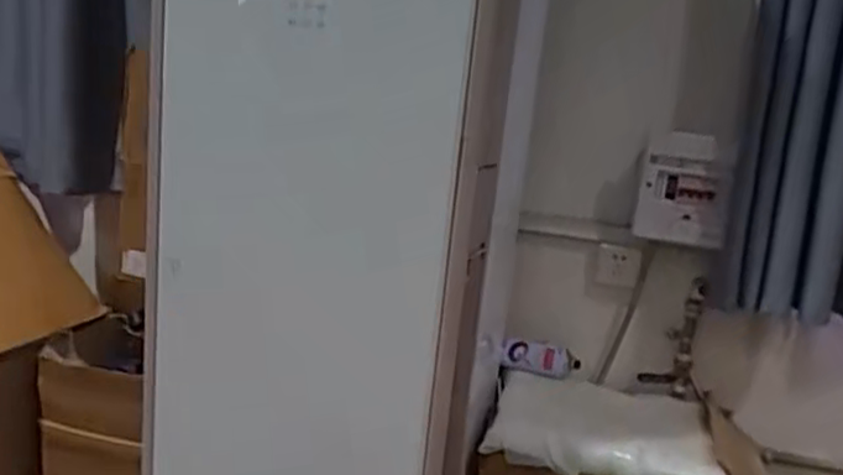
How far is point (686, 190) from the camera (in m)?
1.425
